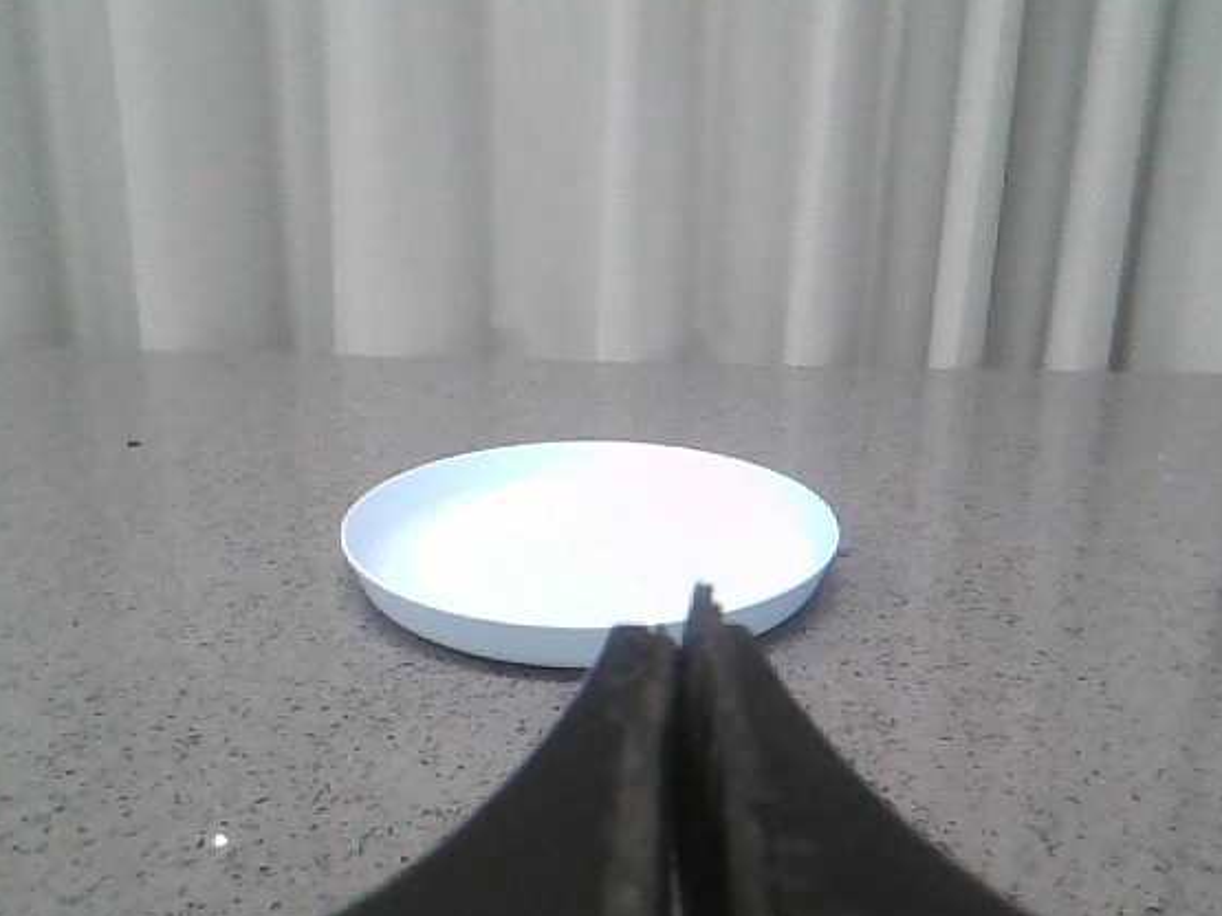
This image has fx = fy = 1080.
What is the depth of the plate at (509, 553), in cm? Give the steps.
Real size ≈ 17.3 cm
Edge pixels: (344, 553), (833, 553)
Size in the image = 833 - 344 = 489 px
Distance from the camera = focal length · real size / size in the image = 1080 · 17.3 / 489 = 38.2 cm
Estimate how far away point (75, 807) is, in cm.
26.7
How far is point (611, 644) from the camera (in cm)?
11.5
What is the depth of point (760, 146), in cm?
72.6
